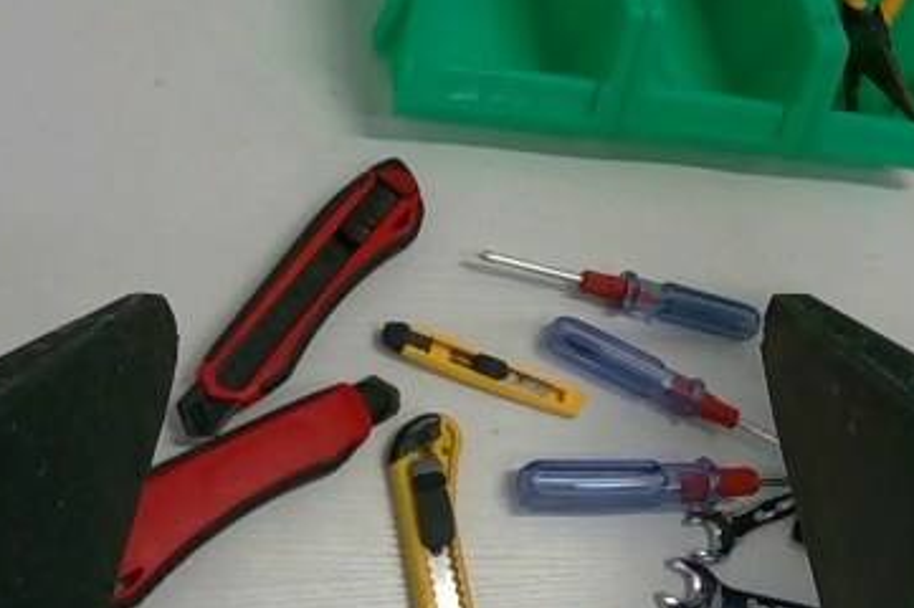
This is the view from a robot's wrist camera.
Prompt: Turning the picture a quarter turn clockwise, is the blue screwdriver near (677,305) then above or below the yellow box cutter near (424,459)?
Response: below

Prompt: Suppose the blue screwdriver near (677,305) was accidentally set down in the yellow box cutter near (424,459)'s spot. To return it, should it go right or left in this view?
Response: right

